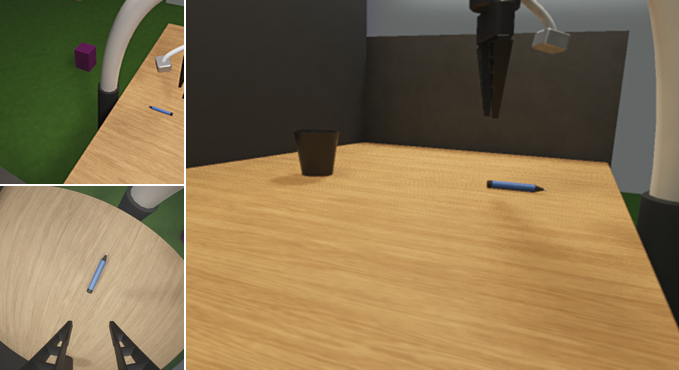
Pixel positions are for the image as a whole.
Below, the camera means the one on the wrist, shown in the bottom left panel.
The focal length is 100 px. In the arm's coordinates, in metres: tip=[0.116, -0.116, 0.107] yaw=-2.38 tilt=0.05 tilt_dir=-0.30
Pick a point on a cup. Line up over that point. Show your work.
Cup: pixel (68, 363)
Going straight down, the gripper lands at: (92, 292)
Gap right in the image ≈ -0.079 m
Gap up in the image ≈ -0.259 m
Image right, in the arm's axes = (cos(yaw), sin(yaw)) = (cos(-2.38), sin(-2.38)) = (-0.724, -0.690)
Image up, in the arm's axes = (-sin(yaw), cos(yaw)) = (0.690, -0.724)
Move = gap right × image right + gap up × image up = -0.079 × (-0.724, -0.690) + (-0.259) × (0.690, -0.724) = (-0.122, 0.242) m
New position = tip + move = (0.116, -0.116) + (-0.122, 0.242) = (-0.006, 0.126) m
Length of the move = √((-0.122)² + 0.242²) = 0.271 m
Lined up before moving (within 0.02 m)? 0.271 ≥ 0.02, so no
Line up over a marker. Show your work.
Marker: pixel (97, 274)
Going straight down, the gripper lands at: (92, 292)
Gap right in the image ≈ 0.010 m
Gap up in the image ≈ 0.045 m
Image right, in the arm's axes = (cos(yaw), sin(yaw)) = (cos(-2.38), sin(-2.38)) = (-0.724, -0.690)
Image up, in the arm's axes = (-sin(yaw), cos(yaw)) = (0.690, -0.724)
Move = gap right × image right + gap up × image up = 0.010 × (-0.724, -0.690) + 0.045 × (0.690, -0.724) = (0.024, -0.039) m
New position = tip + move = (0.116, -0.116) + (0.024, -0.039) = (0.140, -0.155) m
Length of the move = √(0.024² + (-0.039)²) = 0.046 m
Lined up before moving (within 0.02 m)? 0.046 ≥ 0.02, so no
